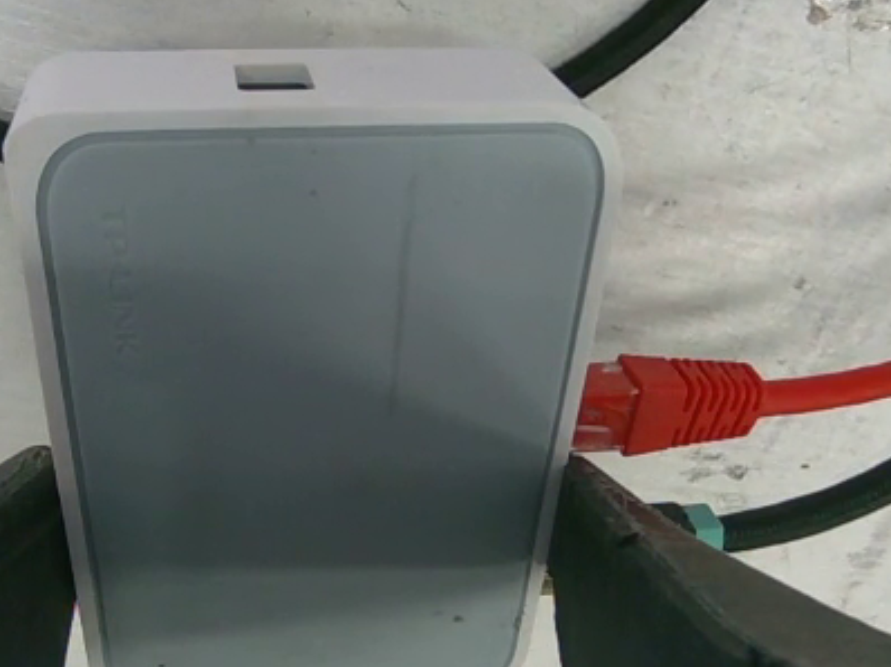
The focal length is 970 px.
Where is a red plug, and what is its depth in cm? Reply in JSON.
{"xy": [661, 404], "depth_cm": 14.5}
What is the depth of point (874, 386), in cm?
15.9
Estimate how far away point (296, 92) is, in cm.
10.8
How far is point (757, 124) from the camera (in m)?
0.176
